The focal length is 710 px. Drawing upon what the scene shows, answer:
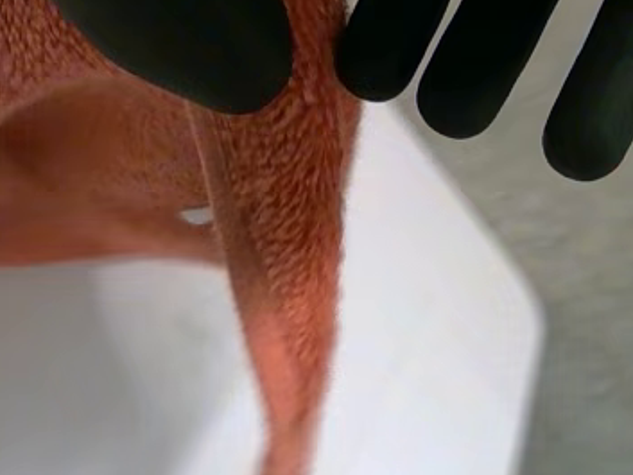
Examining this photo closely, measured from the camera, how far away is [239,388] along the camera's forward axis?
369 millimetres

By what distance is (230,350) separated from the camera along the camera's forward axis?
375 millimetres

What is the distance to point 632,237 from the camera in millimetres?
649

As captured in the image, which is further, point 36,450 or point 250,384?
point 250,384

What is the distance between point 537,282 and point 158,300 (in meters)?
0.462

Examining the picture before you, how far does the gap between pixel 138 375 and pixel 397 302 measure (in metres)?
0.228

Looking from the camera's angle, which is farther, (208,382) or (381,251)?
(381,251)

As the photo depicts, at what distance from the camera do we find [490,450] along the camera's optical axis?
1.660 ft

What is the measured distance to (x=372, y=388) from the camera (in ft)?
1.454

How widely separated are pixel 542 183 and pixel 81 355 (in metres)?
0.480

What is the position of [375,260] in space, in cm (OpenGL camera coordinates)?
(4.4, -1.6, -51.9)

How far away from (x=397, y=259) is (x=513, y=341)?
0.155 metres

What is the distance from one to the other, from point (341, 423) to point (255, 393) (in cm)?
6.3

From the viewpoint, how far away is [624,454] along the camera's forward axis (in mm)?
753

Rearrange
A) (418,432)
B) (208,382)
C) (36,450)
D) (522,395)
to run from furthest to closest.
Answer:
1. (522,395)
2. (418,432)
3. (208,382)
4. (36,450)

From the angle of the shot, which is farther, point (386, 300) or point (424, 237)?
point (424, 237)

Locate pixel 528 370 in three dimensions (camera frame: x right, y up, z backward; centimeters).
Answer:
(18.4, -11.4, -61.6)

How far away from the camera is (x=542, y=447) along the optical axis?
79.2cm

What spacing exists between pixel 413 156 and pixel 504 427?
25.8cm

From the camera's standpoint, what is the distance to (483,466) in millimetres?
488

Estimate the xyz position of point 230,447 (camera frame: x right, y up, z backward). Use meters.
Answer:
(-0.039, -0.097, -0.347)

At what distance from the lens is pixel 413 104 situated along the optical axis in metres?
0.679

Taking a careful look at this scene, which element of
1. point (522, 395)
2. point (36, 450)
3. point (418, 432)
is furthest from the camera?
point (522, 395)
